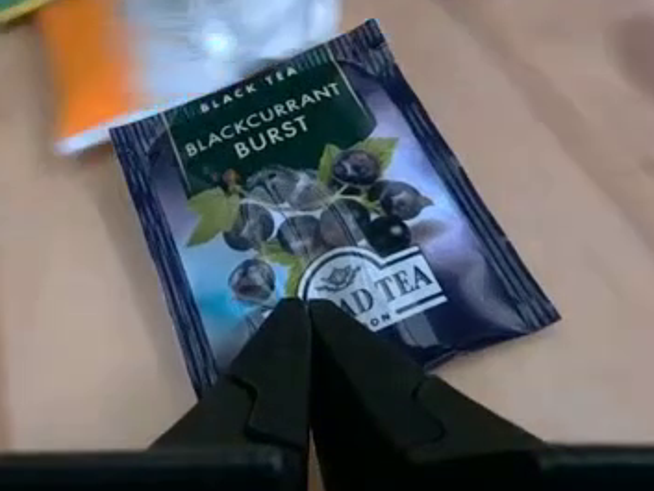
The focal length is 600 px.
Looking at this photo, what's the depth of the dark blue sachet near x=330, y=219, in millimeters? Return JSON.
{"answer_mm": 110}
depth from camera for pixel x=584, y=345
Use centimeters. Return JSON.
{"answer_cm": 10.5}
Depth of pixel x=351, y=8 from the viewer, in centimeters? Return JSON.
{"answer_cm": 14.2}
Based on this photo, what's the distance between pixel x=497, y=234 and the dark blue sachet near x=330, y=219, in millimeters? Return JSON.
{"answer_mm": 29}
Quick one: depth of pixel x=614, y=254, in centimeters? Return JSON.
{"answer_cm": 11.2}
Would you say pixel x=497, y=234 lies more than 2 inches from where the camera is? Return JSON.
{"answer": true}
